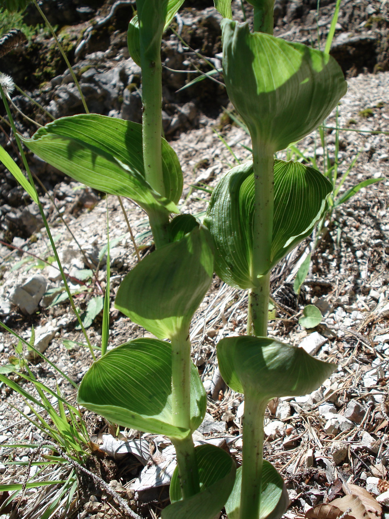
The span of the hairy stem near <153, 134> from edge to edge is 0.7 centimetres.
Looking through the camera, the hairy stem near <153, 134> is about 17.2 centimetres away.
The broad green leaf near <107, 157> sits 16.2 centimetres from the camera.
